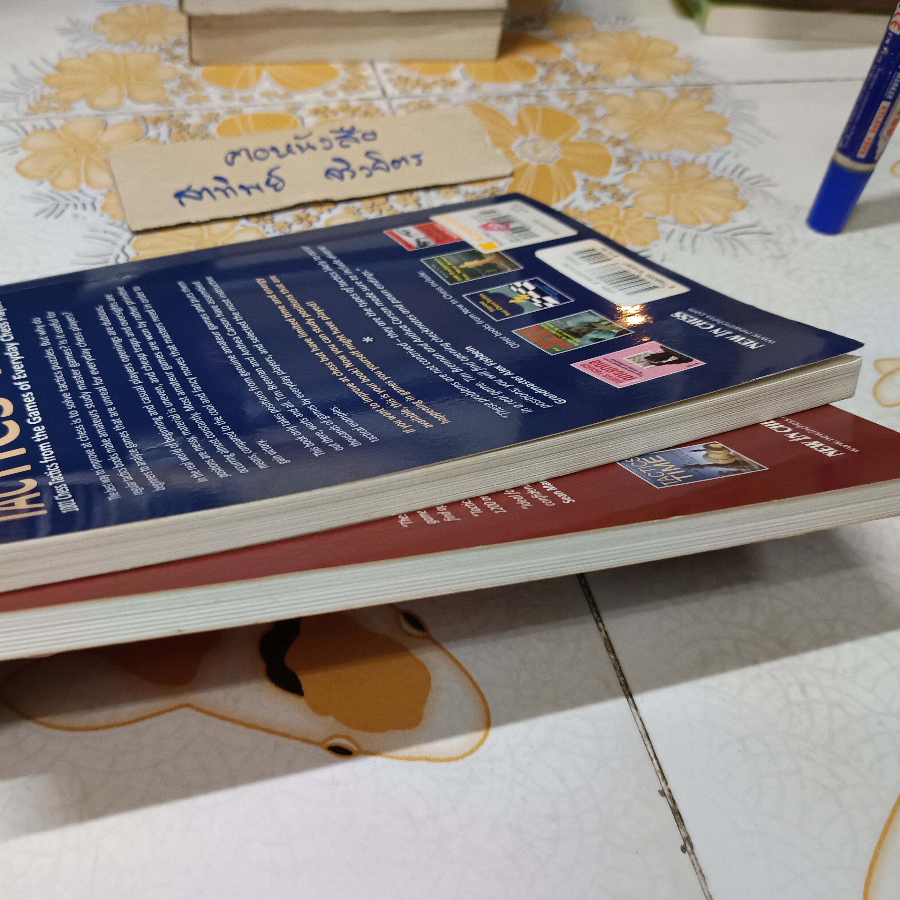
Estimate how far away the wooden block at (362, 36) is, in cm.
53.3
